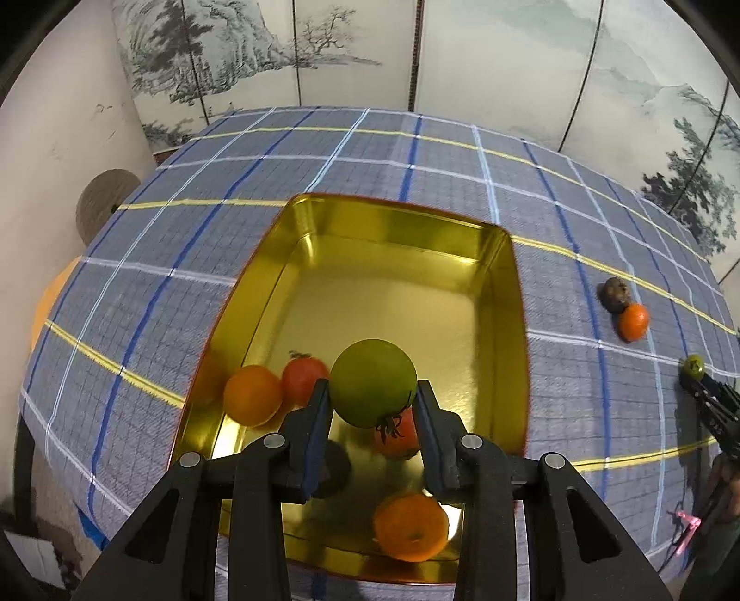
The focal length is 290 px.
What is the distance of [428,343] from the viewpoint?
197mm

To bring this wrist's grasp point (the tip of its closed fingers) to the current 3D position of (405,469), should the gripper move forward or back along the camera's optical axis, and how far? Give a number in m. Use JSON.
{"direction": "forward", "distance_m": 0.022}

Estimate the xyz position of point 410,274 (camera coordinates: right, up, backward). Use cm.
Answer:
(3.2, 3.1, -22.7)

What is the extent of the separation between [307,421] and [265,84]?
1243mm

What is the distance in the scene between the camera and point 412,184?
301mm

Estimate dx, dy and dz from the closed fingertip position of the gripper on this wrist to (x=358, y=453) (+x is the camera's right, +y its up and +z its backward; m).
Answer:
(-0.007, -0.051, -0.026)

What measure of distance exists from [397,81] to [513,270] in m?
0.801

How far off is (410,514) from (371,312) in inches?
5.50

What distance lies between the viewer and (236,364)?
0.566ft

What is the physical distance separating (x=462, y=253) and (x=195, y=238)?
10.51 inches

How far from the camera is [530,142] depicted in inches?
16.67

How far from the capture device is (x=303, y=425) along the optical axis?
0.264ft

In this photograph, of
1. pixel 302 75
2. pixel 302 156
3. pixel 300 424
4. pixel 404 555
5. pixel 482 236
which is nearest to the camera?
pixel 300 424

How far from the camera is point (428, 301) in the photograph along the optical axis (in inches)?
8.48

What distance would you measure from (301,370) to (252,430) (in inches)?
2.20

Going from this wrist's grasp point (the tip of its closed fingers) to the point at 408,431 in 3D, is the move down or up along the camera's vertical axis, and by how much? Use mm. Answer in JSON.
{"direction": "down", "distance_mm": 27}

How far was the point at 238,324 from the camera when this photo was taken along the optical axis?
169 mm

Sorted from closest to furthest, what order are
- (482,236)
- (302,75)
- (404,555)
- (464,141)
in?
1. (404,555)
2. (482,236)
3. (464,141)
4. (302,75)

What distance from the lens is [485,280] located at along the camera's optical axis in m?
0.228

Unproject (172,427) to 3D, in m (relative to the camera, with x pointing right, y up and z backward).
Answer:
(-0.143, -0.083, -0.156)

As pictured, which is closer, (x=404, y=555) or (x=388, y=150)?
(x=404, y=555)

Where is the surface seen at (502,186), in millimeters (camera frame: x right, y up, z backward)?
(171, 165, -315)

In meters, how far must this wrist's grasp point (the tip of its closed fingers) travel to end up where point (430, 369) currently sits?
0.070

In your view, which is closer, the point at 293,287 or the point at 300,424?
the point at 300,424

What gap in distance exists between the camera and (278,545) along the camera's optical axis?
40 millimetres

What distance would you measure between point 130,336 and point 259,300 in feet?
0.470

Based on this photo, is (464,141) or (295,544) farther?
(464,141)
